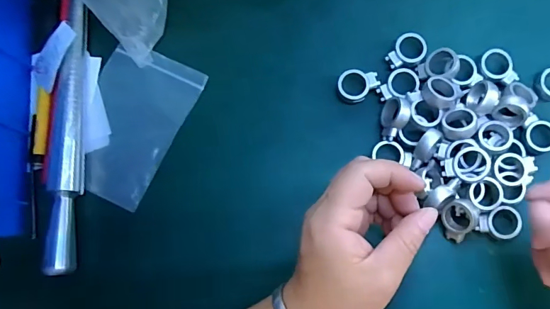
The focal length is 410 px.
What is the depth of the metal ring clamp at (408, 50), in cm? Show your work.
Edges: (385, 56), (426, 56)
Real size: about 3.3 cm
Size in pixels = 426 - 385 = 41 px
Depth = focal length * real size / size in pixels = 410 * 3.3 / 41 = 33.0 cm
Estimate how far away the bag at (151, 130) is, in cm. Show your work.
Edges: (164, 56), (95, 195)
Real size: about 12.4 cm
Size in pixels = sqrt((164 - 95)^2 + (195 - 56)^2) = 155 px
Depth = focal length * real size / size in pixels = 410 * 12.4 / 155 = 32.8 cm
